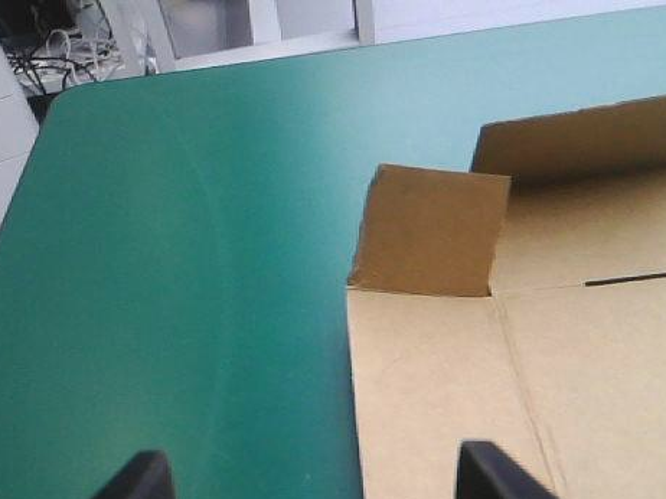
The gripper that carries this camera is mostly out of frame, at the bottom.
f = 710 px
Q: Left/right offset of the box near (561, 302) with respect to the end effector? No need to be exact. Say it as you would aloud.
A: right seven inches
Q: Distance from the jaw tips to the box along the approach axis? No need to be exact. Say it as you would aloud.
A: thirteen inches
